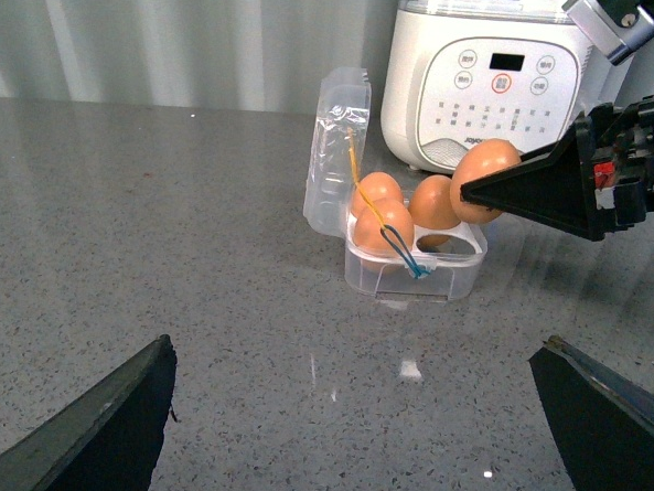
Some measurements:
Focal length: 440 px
> What is the forward (approach-axis) distance from the jaw tips to the open box located at (415, 259)?
Options: 446mm | 179mm | 282mm
179mm
> Left or right: which way must the jaws travel to line up with the open box located at (415, 259)?
Options: right | left
right
